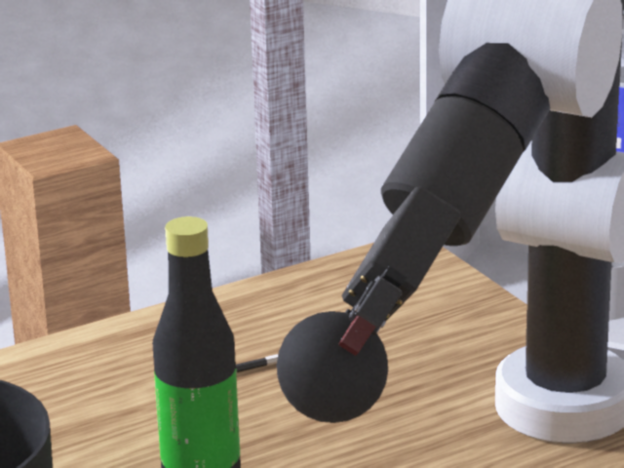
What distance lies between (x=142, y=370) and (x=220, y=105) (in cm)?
272.0

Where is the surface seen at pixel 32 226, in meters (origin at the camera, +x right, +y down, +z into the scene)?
(-0.435, -0.011, 3.047)

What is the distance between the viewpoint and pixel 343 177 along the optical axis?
399.1 cm

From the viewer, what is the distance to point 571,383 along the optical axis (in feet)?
5.05

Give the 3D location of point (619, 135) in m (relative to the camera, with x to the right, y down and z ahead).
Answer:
(0.437, -0.141, 2.777)

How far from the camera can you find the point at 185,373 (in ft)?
4.61

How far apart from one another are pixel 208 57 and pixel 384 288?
3.55 meters

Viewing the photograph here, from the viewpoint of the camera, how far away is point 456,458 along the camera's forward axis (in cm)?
152.8

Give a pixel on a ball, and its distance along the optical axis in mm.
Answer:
(330, 370), 1133 mm

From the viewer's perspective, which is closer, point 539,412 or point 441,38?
point 441,38

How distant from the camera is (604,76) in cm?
125.0

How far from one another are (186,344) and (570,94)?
355 mm

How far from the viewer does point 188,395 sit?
55.58 inches

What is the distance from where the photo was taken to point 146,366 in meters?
1.67

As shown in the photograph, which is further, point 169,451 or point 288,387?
point 169,451

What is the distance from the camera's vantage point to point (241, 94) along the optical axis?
441.2 cm

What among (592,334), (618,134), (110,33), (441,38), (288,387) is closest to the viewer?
(288,387)

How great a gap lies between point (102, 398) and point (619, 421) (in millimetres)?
424
